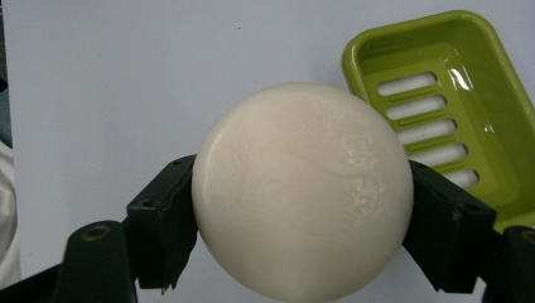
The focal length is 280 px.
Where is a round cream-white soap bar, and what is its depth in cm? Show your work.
Location: (302, 188)
Opposite edges: (192, 192), (411, 192)
Apparent size = 411 - 192 = 219 px
Real size ≈ 6.1 cm
Distance = focal length * real size / apparent size = 280 * 6.1 / 219 = 7.8 cm
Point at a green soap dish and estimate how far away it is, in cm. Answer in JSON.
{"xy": [428, 68], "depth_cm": 18.4}
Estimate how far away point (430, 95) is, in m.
0.18
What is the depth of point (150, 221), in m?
0.07
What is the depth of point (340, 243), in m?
0.07
